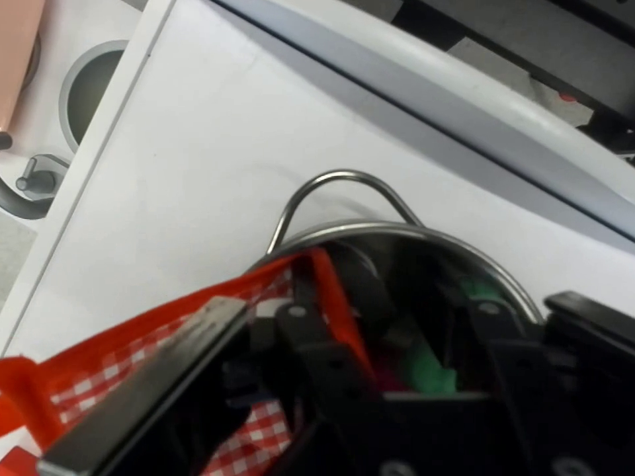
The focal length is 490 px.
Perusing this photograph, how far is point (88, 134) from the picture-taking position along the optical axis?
20.7cm

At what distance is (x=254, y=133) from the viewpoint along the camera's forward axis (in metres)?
0.210

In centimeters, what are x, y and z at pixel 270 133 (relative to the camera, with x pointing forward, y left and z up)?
(21.1, 2.1, 4.5)

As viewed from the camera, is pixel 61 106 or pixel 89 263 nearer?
pixel 89 263

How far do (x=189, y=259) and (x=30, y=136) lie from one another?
1.607 feet

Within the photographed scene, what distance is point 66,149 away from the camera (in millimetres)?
588

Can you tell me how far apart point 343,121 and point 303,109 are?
0.059 feet

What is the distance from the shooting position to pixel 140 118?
20.8 centimetres

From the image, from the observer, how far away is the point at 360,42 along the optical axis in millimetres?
154

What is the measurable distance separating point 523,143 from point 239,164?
11.2cm

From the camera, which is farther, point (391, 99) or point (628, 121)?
point (628, 121)

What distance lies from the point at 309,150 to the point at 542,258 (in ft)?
0.370

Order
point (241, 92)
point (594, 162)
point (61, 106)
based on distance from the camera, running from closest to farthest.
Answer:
point (594, 162) < point (241, 92) < point (61, 106)

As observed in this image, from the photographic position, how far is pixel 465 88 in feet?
0.496

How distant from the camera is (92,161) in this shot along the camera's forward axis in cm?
20.9

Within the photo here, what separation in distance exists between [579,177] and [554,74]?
194 mm

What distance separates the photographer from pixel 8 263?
1.108 m

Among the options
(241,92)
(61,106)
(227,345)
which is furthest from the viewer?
(61,106)

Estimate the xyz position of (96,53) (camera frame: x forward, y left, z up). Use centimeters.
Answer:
(56.8, 26.7, 22.2)

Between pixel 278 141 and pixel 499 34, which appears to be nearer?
pixel 278 141

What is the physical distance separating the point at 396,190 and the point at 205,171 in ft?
0.278

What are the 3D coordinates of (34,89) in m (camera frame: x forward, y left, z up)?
(0.572, 0.347, 0.182)

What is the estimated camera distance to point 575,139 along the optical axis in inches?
6.16
